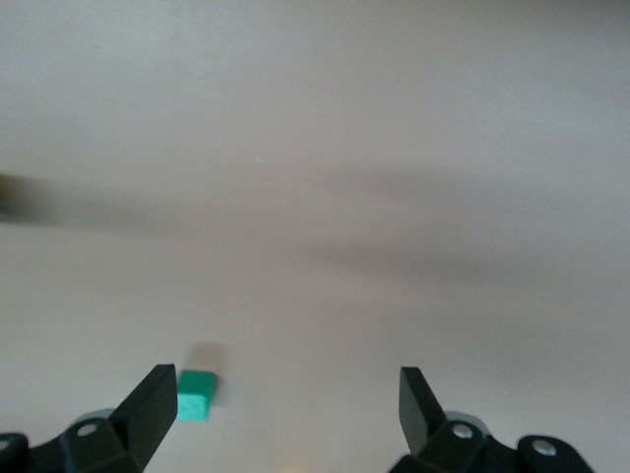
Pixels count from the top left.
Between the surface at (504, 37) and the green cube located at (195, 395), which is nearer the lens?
Of the green cube located at (195, 395) and the surface at (504, 37), the one in front from the camera's view is the surface at (504, 37).
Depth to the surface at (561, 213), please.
Along the camera's viewing axis, the surface at (561, 213) is 50.1 centimetres out.
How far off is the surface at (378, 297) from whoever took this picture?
The range from the camera to the surface at (378, 297) is 53.7 centimetres.
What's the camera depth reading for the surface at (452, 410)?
The surface at (452, 410) lies at roughly 61.1 centimetres from the camera.
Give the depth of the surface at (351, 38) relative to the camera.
The depth at the surface at (351, 38) is 42.3 centimetres.
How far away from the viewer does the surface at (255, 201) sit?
In this image, the depth of the surface at (255, 201) is roughly 48.5 centimetres.
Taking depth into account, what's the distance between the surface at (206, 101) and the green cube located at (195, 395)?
Taking depth into account, the surface at (206, 101) and the green cube located at (195, 395) are 38.7 centimetres apart.
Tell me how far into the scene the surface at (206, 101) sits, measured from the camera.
In camera coordinates, the surface at (206, 101) has a depth of 44.2 centimetres.
